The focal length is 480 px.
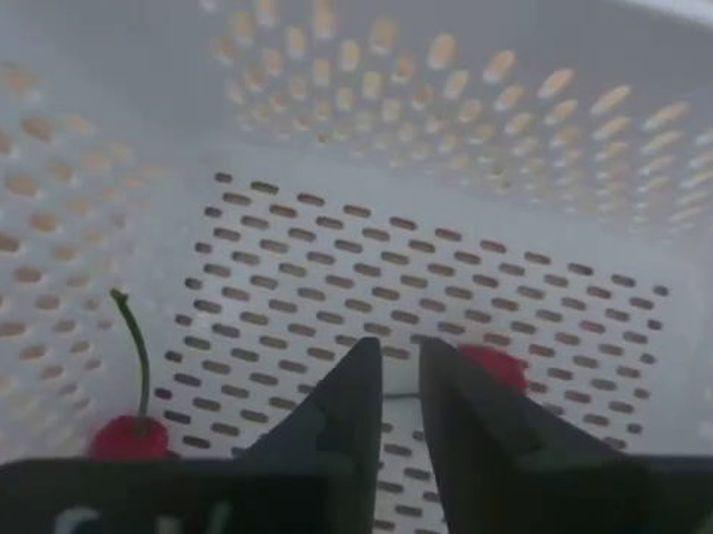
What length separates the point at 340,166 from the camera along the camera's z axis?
15.0 centimetres

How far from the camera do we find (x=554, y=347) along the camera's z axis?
0.152 meters

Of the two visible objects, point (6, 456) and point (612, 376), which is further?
point (612, 376)

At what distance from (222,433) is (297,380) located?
2.7 centimetres

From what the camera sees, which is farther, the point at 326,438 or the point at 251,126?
the point at 251,126

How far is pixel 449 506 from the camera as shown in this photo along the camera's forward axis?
84 millimetres

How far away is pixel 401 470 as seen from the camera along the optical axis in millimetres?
145

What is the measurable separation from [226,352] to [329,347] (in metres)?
0.031

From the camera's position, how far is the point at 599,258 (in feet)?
0.493

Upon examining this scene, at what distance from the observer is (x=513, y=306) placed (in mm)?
153

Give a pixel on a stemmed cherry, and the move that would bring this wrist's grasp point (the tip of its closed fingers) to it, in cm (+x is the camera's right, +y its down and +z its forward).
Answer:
[134, 432], offset (-7.4, 2.8, 2.7)

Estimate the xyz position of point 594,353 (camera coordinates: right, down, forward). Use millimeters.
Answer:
(75, 27, 150)

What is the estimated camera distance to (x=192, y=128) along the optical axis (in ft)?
0.460

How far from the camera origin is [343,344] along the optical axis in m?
0.146

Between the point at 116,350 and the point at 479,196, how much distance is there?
11.7 cm

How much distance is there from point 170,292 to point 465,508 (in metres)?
0.105

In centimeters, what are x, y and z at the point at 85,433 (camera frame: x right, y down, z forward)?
(-7.7, 4.7, 13.6)
